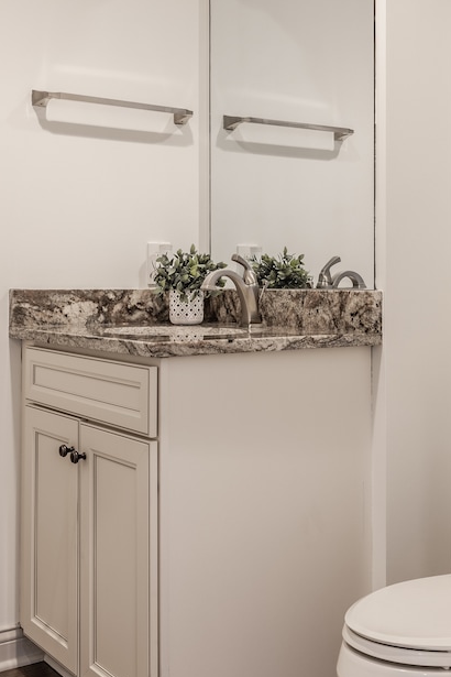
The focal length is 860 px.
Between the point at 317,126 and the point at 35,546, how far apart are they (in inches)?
50.4

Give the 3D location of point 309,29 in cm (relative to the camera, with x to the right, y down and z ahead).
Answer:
(22, -80, 218)

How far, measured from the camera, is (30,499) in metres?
2.21

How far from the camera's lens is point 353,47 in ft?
6.68

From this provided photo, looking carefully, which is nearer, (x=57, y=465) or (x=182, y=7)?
(x=57, y=465)

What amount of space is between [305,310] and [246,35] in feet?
2.72

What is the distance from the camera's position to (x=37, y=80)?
225 centimetres

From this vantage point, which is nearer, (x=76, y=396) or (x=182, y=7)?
(x=76, y=396)

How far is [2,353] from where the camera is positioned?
224cm

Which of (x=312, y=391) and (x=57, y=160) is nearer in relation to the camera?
(x=312, y=391)

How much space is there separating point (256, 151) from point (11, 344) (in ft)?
2.80

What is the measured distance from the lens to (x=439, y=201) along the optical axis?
81.7 inches

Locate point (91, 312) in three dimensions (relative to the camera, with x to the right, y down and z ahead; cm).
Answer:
(-37, -7, 234)

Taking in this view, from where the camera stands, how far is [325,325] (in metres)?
2.08

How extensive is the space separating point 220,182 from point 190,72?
358mm

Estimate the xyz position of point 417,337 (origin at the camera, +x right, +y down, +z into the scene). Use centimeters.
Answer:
(45, 0, 203)

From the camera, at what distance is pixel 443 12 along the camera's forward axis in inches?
80.4

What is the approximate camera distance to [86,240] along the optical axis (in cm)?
236

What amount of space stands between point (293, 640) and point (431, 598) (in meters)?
0.44

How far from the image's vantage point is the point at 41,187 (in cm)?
228

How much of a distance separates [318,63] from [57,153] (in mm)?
736
